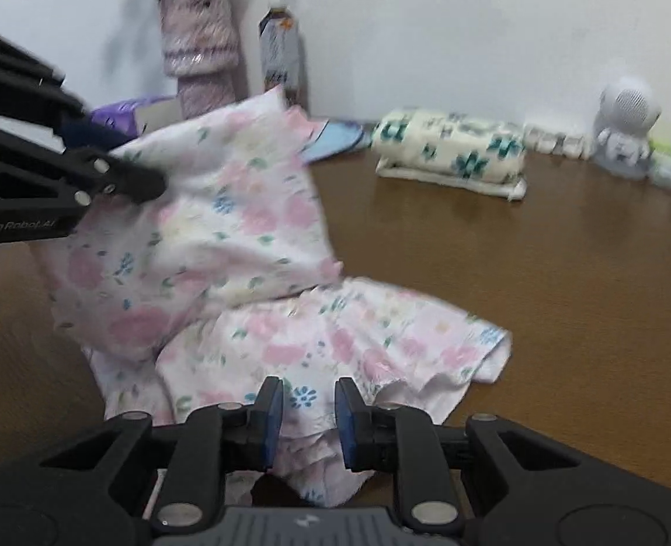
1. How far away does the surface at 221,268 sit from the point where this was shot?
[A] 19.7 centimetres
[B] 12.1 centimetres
A
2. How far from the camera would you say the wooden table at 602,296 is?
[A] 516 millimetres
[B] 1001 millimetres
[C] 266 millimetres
C
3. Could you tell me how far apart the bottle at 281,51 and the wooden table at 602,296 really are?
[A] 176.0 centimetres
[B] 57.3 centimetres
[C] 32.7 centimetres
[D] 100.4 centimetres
B
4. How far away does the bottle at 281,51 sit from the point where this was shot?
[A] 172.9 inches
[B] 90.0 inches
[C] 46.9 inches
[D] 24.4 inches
D
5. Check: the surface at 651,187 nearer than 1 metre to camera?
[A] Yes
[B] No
A
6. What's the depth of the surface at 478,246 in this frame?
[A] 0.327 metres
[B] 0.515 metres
A
